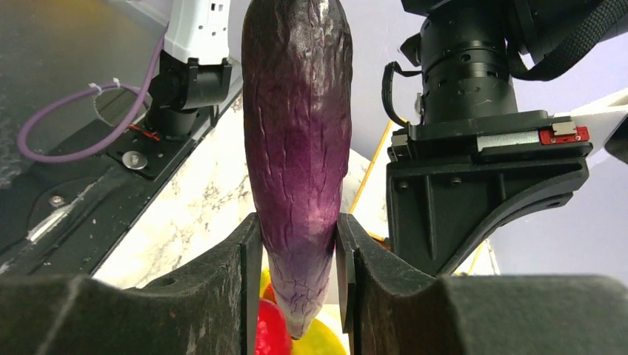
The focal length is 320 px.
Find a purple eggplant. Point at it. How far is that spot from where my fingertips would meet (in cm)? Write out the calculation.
Where the fingertips would meet: pixel (301, 219), depth ≈ 14.9 cm
Purple eggplant: pixel (296, 134), depth ≈ 10.8 cm
Forward = object depth - fingertip depth = 10.8 - 14.9 = -4.1 cm
Right of the fingertips ≈ 0.0 cm
Down from the fingertips ≈ -3.4 cm
Distance = sqrt(forward^2 + right^2 + down^2) = sqrt((-4.1)^2 + 0.0^2 + (-3.4)^2) = 5.3 cm
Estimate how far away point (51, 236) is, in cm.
32.9
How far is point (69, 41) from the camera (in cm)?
49.2
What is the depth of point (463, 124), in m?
0.174
